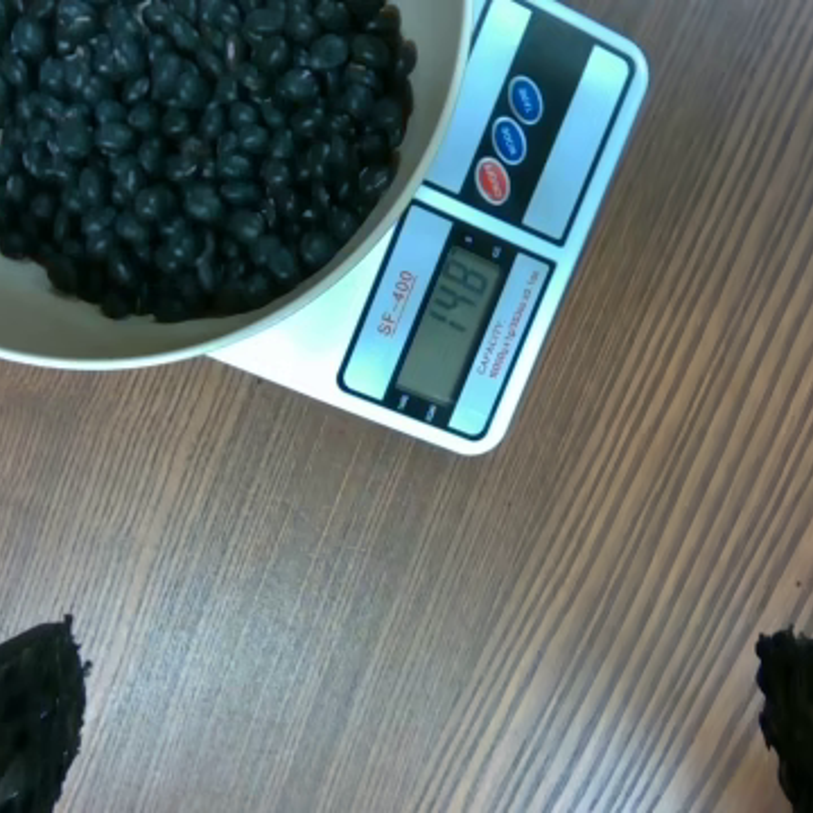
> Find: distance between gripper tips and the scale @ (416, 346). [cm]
16.6 centimetres.
